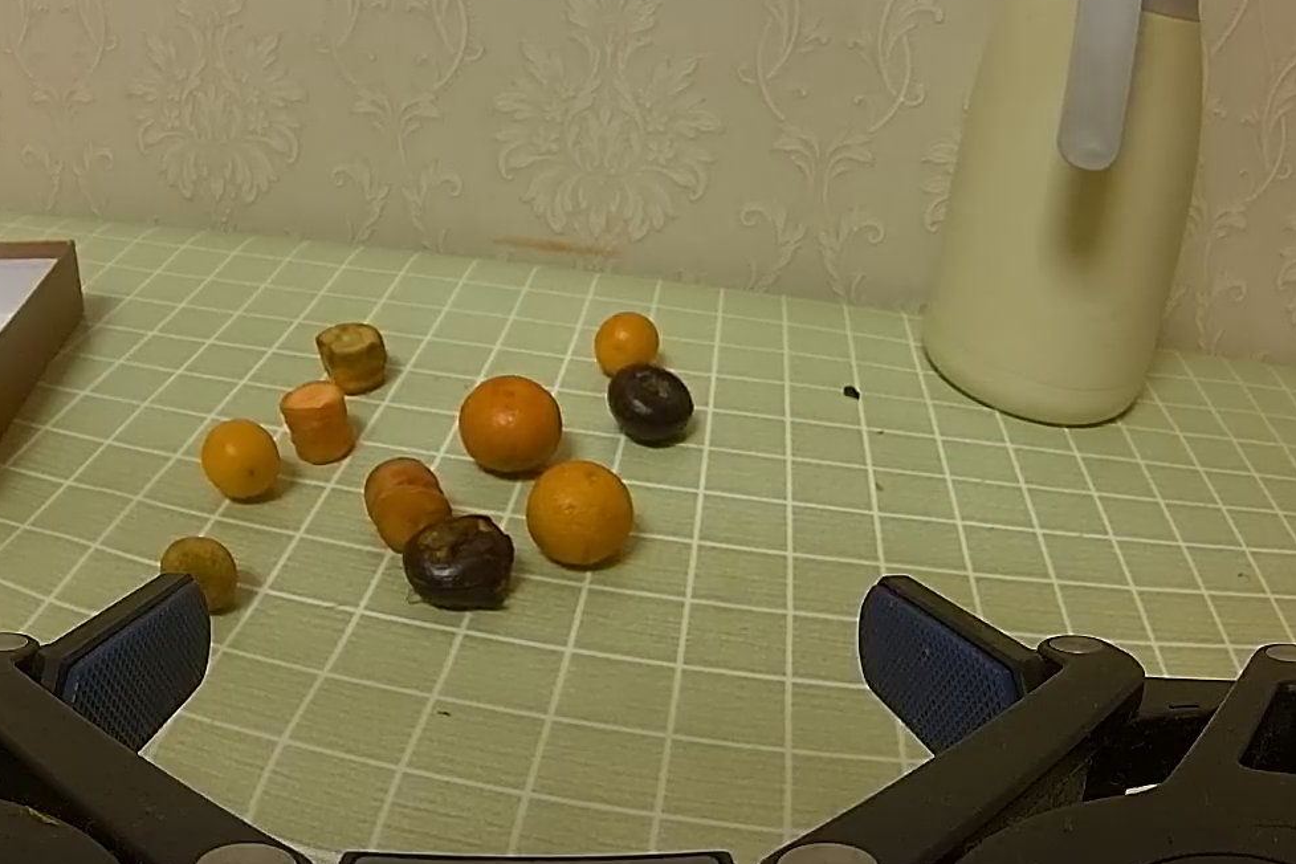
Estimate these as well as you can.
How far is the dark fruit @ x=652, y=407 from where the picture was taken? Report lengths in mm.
Roughly 447 millimeters from the viewpoint.
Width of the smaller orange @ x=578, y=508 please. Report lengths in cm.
It's about 4.0 centimeters across.
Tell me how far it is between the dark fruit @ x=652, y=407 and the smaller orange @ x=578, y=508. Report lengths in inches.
Roughly 3.8 inches.
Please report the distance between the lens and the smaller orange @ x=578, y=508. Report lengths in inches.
The smaller orange @ x=578, y=508 sits about 14.4 inches away.
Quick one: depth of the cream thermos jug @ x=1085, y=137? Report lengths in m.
That's 0.371 meters.
